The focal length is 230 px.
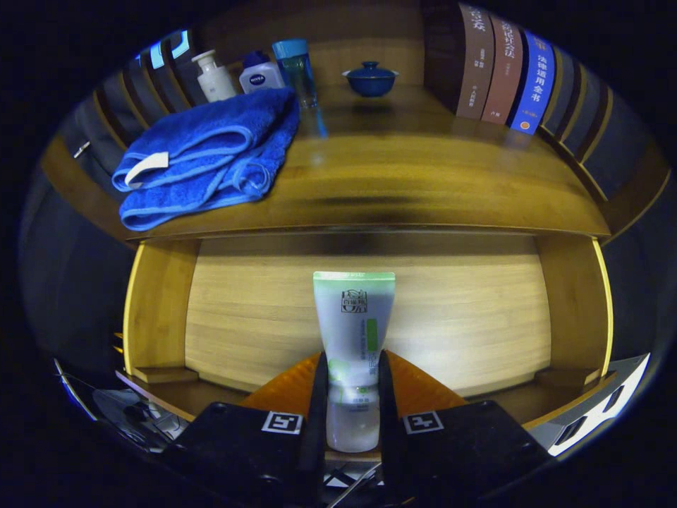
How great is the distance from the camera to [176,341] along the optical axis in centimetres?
24.0

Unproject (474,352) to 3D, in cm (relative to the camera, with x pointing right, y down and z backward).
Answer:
(14.8, 12.4, -20.0)

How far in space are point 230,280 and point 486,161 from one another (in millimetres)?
335

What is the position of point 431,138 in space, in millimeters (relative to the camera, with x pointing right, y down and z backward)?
(91, -135, -192)

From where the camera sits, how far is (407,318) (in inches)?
9.01

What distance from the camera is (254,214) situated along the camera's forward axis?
0.555 ft

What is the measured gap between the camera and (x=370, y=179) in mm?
171

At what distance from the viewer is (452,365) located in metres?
0.198

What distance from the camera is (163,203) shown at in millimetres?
158

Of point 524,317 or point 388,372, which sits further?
point 524,317

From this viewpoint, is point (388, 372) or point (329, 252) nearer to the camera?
point (388, 372)

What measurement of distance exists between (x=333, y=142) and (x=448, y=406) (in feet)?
0.795

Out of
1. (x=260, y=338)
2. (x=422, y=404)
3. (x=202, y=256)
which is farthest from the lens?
(x=202, y=256)

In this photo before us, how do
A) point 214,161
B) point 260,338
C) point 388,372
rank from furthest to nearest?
point 260,338 → point 214,161 → point 388,372

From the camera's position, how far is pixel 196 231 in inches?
6.74

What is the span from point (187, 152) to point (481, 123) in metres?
0.325

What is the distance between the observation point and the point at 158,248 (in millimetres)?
227

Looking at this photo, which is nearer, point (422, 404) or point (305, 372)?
point (422, 404)

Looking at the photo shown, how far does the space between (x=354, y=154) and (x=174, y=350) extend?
13.80 inches

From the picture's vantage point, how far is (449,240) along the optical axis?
0.261 metres

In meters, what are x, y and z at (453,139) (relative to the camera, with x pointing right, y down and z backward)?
(0.115, -0.139, -0.190)

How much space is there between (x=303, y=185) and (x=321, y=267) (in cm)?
12.4
